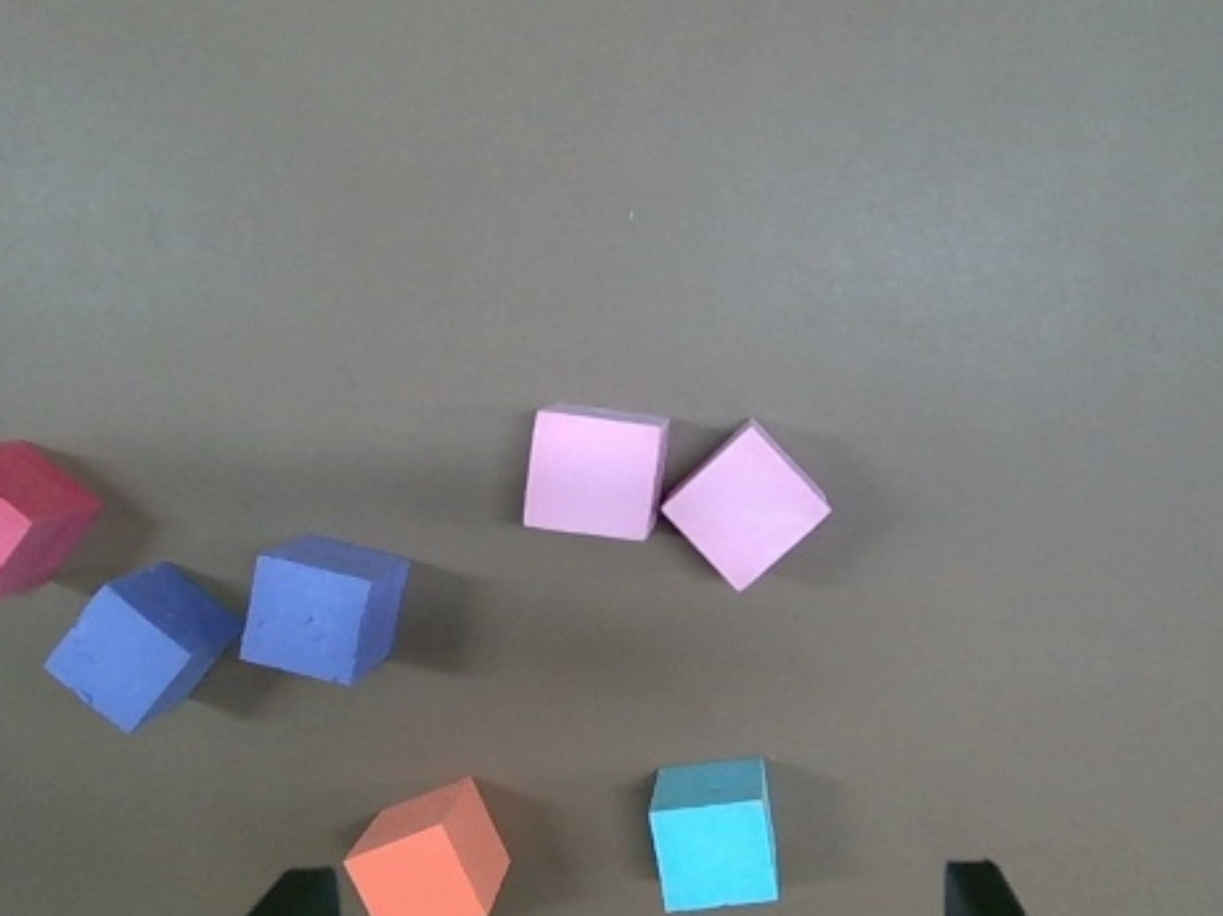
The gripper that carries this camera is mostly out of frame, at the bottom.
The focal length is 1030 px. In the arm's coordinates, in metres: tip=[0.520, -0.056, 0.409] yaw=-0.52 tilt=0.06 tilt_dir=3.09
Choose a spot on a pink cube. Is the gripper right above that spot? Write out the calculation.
Pink cube: at (750, 501)
Going straight down, the gripper lands at: (722, 523)
Gap right in the image: about 0.014 m
Gap up in the image: about 0.010 m
Image right, in the arm's axes = (cos(yaw), sin(yaw)) = (cos(-0.52), sin(-0.52)) = (0.868, -0.497)
Image up, in the arm's axes = (-sin(yaw), cos(yaw)) = (0.497, 0.868)
Move = gap right * image right + gap up * image up = 0.014 * (0.868, -0.497) + 0.010 * (0.497, 0.868) = (0.017, 0.002) m
Goal = tip + move = (0.520, -0.056) + (0.017, 0.002) = (0.537, -0.054) m
Distance to move = sqrt(0.017^2 + 0.002^2) = 0.017 m
Lined up (within 0.02 m)? 0.017 < 0.02, so yes
